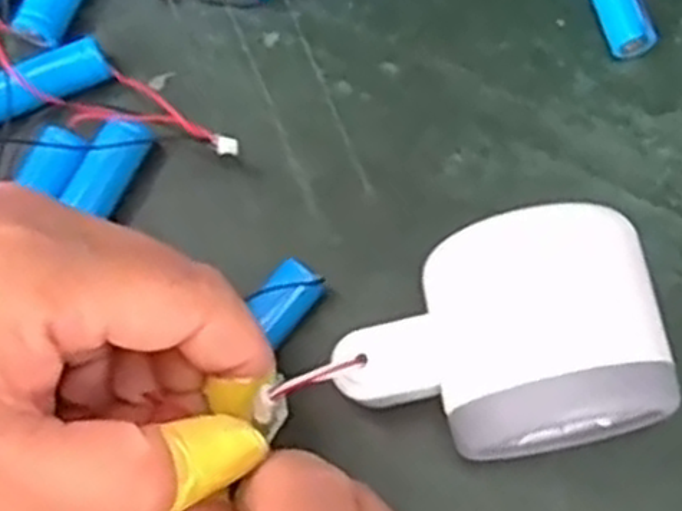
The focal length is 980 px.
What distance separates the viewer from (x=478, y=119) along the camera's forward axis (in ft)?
0.999

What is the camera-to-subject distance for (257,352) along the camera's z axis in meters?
0.248

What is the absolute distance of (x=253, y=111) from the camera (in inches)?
12.34

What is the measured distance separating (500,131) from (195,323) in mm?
119

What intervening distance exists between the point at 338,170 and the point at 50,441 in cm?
12.5

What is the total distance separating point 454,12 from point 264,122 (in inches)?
2.82

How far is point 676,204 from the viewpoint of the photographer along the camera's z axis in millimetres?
290

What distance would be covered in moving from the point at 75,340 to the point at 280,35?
5.34 inches

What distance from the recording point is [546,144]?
11.82 inches

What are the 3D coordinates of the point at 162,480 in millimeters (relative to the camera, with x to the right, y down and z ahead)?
(-37, 48, 220)

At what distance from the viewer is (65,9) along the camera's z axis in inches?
12.94

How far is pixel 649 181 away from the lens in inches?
11.57

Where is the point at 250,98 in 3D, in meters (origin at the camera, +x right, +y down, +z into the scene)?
(-0.027, -0.050, 0.315)

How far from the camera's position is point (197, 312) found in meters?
0.235

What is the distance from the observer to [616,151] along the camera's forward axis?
0.298 metres

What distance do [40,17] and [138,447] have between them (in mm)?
161

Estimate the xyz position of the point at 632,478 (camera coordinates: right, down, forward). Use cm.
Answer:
(8.3, 6.4, 27.0)
